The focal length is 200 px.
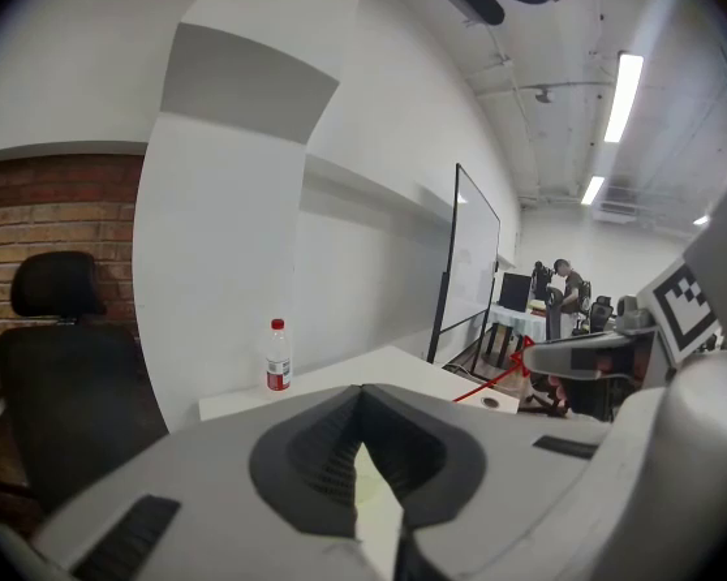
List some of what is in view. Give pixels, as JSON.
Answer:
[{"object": "water bottle", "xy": [274, 357]}]

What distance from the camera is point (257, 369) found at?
0.47 m

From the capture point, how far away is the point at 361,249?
0.84 m

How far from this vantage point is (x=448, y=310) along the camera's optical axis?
36.44 inches

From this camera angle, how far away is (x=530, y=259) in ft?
10.57

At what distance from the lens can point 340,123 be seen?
0.55 metres

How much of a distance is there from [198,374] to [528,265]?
184.76 inches

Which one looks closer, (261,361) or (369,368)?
(261,361)

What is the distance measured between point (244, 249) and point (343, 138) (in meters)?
0.50

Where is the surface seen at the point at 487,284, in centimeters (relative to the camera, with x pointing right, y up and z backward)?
(98.2, 4.6, -142.7)

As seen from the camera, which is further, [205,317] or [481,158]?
[481,158]

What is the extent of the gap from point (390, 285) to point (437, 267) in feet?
1.68

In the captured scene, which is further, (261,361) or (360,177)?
(360,177)

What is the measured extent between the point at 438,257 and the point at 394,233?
0.51 meters

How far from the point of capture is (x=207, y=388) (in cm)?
37.6

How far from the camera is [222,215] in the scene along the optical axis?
35.6cm

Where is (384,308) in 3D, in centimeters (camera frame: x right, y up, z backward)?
(11.2, -9.1, -101.5)

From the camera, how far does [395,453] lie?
7.3 centimetres
